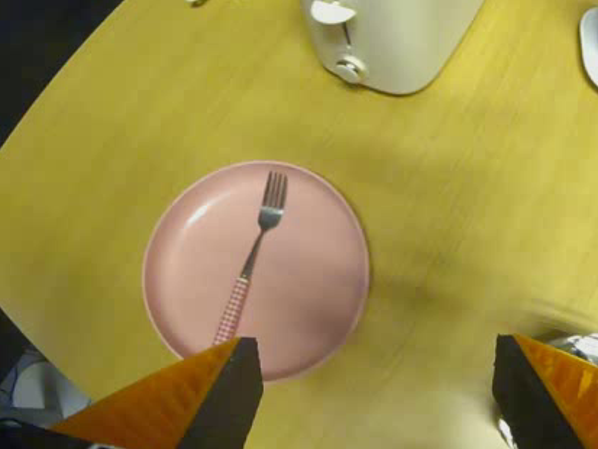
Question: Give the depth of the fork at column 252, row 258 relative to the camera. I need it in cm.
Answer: It's roughly 40.8 cm from the lens.

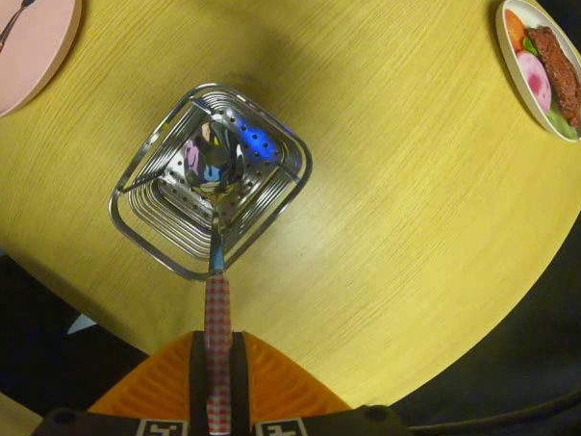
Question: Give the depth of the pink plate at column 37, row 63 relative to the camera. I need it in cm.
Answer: It's roughly 18.3 cm from the lens.

